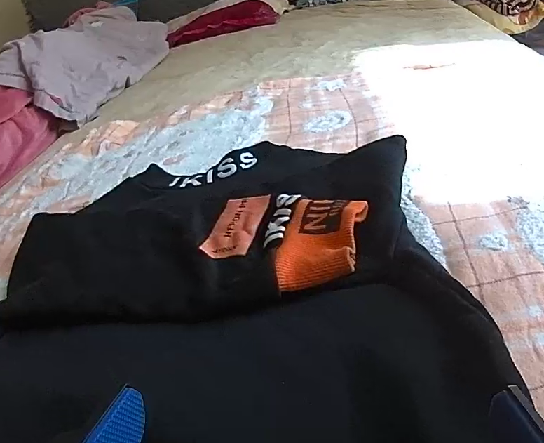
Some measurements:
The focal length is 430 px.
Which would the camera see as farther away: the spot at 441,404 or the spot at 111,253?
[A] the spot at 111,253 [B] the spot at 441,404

A

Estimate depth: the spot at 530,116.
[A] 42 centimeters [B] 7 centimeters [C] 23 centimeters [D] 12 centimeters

A

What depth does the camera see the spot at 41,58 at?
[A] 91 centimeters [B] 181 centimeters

A

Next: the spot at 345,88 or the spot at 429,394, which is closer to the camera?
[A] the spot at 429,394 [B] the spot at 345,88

A

